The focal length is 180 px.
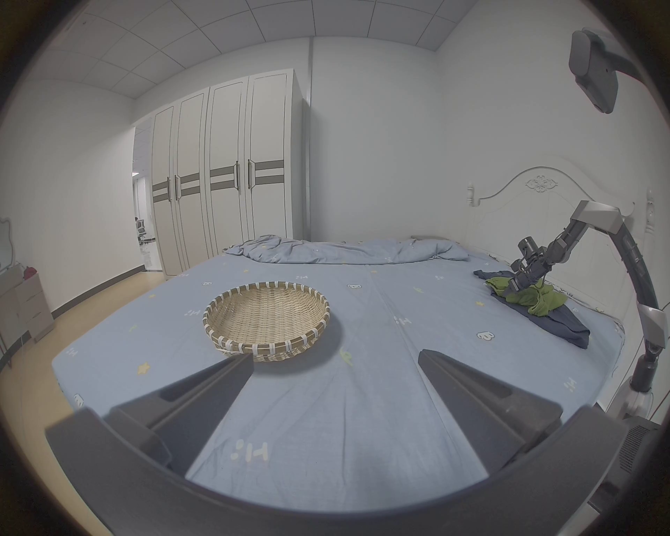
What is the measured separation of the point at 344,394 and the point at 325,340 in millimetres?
143

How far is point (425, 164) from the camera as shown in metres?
1.682

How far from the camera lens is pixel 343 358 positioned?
333 mm

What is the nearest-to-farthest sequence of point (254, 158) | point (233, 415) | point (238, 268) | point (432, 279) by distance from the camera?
point (233, 415) → point (432, 279) → point (238, 268) → point (254, 158)

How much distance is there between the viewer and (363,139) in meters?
1.608

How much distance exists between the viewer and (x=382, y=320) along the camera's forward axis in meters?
0.455

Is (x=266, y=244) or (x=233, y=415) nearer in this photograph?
(x=233, y=415)

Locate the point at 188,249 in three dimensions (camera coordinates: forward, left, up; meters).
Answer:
(1.459, 1.421, 0.179)

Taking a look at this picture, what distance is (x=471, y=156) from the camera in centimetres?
119.9

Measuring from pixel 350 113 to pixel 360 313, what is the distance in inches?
78.93

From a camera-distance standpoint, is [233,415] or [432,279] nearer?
[233,415]

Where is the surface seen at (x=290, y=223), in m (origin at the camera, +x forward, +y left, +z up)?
(1.410, 0.354, 0.361)

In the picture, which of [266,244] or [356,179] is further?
[356,179]

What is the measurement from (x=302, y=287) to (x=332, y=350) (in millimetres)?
195

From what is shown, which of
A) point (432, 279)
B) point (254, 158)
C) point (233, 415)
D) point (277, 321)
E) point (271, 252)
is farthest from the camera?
point (254, 158)

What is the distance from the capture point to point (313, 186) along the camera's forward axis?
5.816 ft

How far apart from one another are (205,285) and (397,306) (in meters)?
0.732

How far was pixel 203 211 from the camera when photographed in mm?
1349

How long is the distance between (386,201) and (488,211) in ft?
3.284

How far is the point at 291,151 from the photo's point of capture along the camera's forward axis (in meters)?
1.243

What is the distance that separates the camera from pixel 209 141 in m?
1.143

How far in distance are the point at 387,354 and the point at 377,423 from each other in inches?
6.01

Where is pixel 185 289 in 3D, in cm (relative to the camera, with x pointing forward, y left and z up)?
(59.7, 60.2, -8.8)
